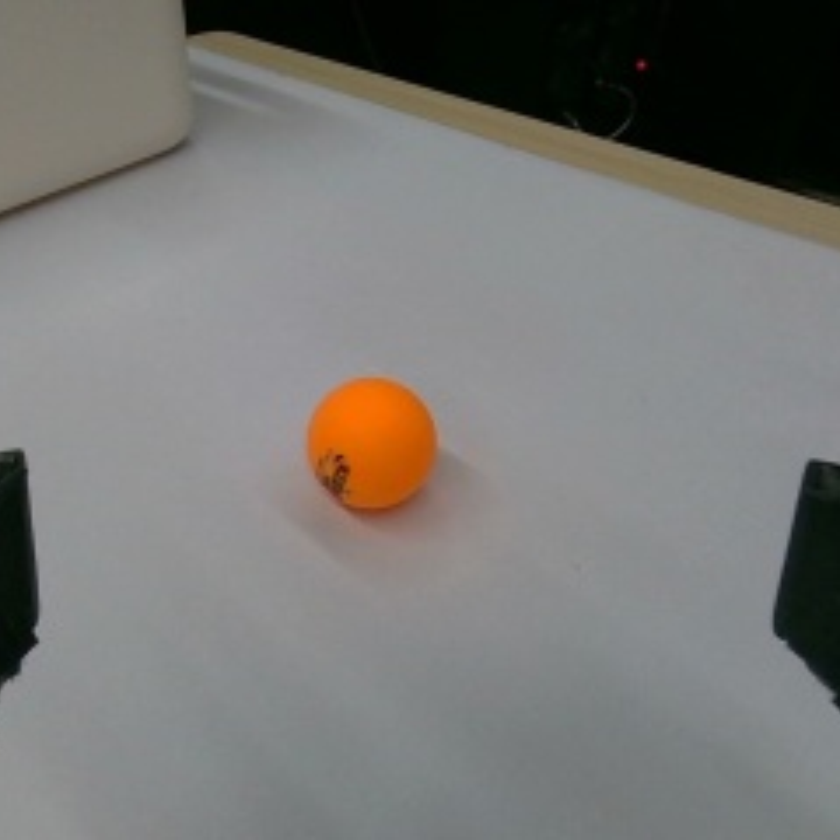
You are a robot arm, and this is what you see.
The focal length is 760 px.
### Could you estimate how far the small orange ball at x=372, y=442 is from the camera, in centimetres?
Around 21.9 cm.

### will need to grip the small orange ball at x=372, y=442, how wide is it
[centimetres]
Around 3.9 cm.

